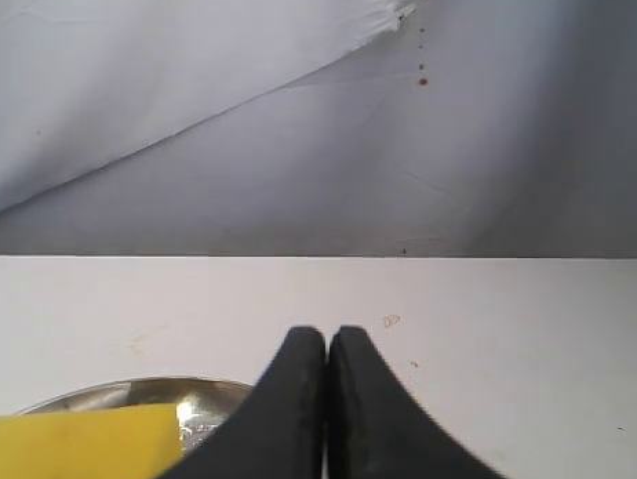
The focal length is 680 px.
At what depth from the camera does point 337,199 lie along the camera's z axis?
0.964 meters

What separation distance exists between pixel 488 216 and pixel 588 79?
0.730 ft

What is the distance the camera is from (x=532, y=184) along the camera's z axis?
37.41 inches

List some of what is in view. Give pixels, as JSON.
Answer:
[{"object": "plate", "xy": [104, 399]}]

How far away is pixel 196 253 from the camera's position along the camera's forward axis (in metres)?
1.000

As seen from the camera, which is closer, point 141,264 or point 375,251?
point 141,264

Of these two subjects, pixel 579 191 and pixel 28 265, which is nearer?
pixel 28 265

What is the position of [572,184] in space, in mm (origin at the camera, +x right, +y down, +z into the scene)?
(354, -77, 949)

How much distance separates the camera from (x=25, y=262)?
27.56 inches

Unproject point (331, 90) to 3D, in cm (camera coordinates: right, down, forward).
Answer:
(1.7, -19.7, 89.5)

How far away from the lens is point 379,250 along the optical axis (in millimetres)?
997

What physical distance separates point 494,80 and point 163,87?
1.421 ft

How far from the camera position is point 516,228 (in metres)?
0.979

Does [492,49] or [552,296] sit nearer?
[552,296]

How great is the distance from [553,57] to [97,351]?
66.3 cm

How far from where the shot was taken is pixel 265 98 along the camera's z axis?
898 mm

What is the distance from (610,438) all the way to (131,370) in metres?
0.342

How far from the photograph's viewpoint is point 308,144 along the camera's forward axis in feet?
3.044
